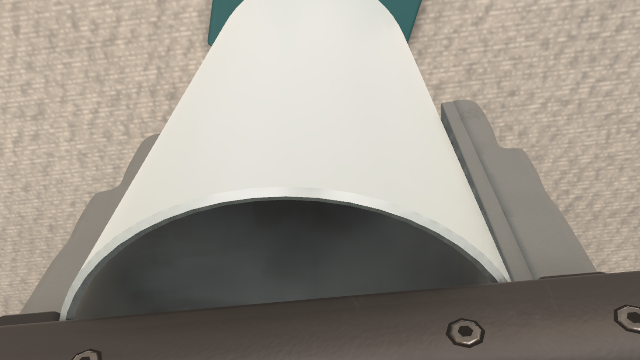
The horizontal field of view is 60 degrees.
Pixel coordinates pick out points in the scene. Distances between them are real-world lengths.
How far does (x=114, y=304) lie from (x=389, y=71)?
0.073 metres

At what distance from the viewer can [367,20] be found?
0.489ft

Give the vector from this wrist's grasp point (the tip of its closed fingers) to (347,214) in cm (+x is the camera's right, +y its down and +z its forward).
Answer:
(1.2, 2.1, 1.8)

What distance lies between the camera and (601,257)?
0.474 meters

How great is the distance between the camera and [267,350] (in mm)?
72

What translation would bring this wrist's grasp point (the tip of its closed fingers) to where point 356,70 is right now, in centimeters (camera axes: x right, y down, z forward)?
(1.0, -1.2, -5.3)

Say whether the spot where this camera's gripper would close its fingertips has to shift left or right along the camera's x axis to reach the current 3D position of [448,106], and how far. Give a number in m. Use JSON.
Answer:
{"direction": "right", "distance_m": 0.038}

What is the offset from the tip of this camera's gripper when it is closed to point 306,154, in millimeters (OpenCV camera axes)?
(1, 6, -86)

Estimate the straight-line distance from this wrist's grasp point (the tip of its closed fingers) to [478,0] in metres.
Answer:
0.244

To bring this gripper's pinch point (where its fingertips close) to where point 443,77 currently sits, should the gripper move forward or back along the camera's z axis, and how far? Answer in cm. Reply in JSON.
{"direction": "forward", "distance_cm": 22.3}

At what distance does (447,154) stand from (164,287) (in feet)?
0.234

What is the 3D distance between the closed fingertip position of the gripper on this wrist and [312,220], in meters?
0.030

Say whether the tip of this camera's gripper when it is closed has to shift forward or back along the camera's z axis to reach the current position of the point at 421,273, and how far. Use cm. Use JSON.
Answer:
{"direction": "back", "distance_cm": 2.4}

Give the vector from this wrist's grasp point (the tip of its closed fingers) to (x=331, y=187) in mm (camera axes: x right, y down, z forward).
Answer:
(4, 11, -93)

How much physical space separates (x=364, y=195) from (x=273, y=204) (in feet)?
0.385

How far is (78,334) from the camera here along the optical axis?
0.079 meters

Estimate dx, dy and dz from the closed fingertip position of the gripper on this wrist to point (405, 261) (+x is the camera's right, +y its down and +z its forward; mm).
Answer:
(26, 32, -15)

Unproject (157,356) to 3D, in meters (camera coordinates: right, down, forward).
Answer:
(-0.022, 0.023, 0.074)

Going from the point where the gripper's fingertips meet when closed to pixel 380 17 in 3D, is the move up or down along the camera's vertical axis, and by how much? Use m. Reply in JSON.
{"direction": "up", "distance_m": 0.038}

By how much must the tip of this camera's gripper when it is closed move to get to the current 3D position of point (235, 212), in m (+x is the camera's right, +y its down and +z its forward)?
(-0.024, 0.020, 0.008)
